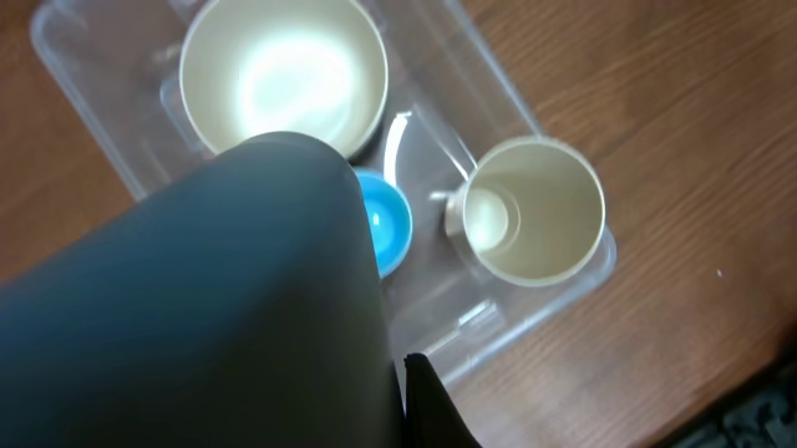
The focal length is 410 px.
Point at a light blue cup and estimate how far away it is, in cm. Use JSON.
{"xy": [389, 212], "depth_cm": 27.9}
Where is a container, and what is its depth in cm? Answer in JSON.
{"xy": [106, 41], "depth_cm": 32.2}
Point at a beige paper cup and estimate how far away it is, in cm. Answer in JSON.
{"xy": [538, 203], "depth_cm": 32.8}
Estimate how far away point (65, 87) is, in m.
0.28
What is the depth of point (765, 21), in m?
0.43
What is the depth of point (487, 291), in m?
0.43
